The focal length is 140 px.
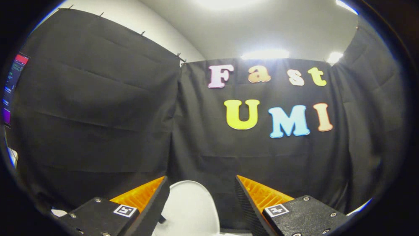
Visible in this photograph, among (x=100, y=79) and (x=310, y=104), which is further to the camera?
(x=310, y=104)

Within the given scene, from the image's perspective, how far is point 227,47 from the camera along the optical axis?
2963 mm

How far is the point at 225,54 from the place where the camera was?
3.25 m

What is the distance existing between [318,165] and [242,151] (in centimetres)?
75.3

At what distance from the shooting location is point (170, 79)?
140.2 cm

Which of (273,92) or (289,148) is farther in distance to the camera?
(273,92)

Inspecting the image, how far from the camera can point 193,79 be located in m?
1.52

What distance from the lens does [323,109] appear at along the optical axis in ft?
3.33

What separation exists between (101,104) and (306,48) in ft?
12.35

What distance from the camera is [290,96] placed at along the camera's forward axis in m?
1.20

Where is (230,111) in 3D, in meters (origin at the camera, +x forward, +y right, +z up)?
(1.318, 0.205, 0.075)

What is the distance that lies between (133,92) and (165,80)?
0.44 meters

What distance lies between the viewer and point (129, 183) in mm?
797

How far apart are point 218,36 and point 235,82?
6.701ft

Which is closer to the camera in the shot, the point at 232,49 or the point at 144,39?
the point at 144,39

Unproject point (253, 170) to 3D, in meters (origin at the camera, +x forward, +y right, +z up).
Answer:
(1.047, 0.374, -0.507)

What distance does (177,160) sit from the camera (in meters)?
1.16
